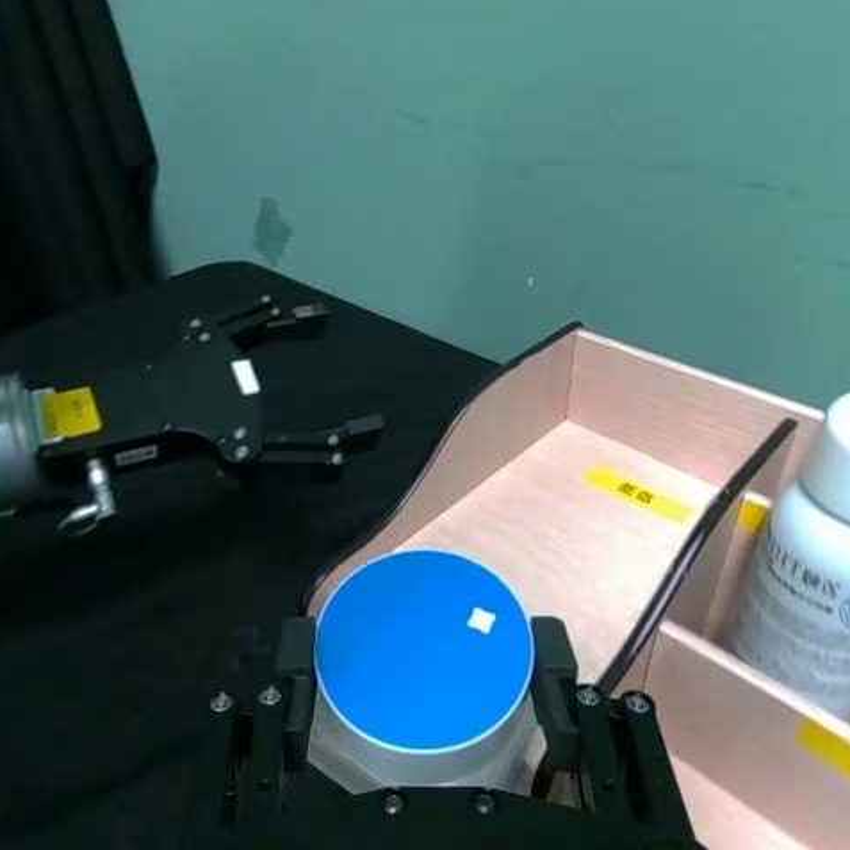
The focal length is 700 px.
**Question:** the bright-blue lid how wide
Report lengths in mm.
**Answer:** 46 millimetres

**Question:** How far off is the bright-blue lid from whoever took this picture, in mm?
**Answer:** 150 millimetres

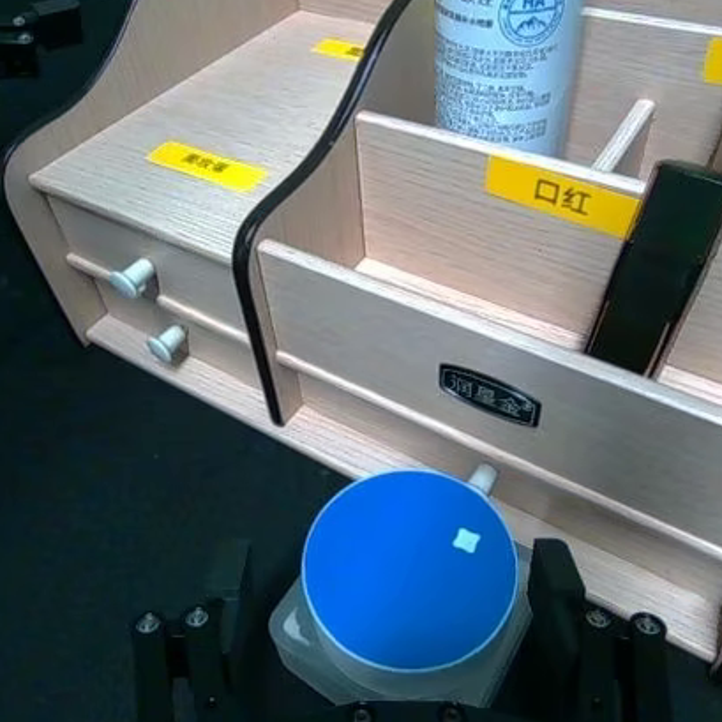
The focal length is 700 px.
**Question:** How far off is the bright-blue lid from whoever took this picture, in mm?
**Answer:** 171 millimetres

